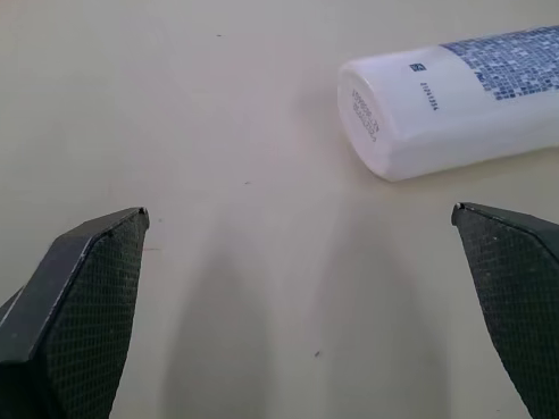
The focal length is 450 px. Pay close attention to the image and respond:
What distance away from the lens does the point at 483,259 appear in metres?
0.09

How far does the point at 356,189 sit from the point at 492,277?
70mm

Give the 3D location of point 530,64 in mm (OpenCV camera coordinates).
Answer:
(86, -50, 156)

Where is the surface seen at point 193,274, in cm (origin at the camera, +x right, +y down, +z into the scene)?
(-2.5, 1.9, 12.9)

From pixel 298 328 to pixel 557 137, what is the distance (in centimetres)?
12.0

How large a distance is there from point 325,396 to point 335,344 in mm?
13

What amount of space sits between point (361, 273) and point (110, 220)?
0.07 meters

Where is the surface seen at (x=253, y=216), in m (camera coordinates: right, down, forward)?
(-0.008, 0.002, 0.145)

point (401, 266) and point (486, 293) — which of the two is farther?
point (401, 266)

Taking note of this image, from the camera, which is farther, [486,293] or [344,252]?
[344,252]

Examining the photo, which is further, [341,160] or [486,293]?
[341,160]

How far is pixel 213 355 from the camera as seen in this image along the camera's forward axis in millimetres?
114

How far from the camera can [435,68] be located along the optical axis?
0.499ft

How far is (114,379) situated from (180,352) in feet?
0.13

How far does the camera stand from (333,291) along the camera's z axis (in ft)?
0.41

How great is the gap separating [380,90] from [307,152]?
1.33 inches

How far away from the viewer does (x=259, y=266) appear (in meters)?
0.13

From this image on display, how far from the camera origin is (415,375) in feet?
0.37

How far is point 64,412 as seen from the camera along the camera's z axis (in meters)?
0.06

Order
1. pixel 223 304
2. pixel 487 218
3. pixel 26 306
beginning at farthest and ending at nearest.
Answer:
1. pixel 223 304
2. pixel 487 218
3. pixel 26 306

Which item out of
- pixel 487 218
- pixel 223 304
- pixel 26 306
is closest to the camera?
pixel 26 306

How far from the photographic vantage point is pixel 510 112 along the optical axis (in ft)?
0.50

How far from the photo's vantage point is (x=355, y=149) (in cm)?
16.8
